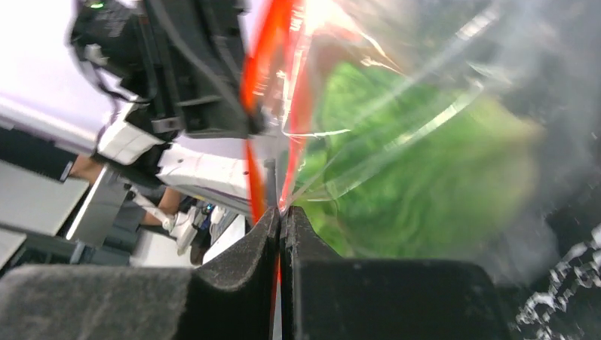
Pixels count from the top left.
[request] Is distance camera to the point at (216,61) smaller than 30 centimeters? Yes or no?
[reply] Yes
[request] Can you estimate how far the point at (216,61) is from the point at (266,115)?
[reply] 4.8 centimeters
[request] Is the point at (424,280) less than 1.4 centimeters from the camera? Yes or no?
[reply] No
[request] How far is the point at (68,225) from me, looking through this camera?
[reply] 297.1 centimeters
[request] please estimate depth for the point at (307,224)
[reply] 11.6 centimeters
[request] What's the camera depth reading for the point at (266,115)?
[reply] 18.5 centimeters
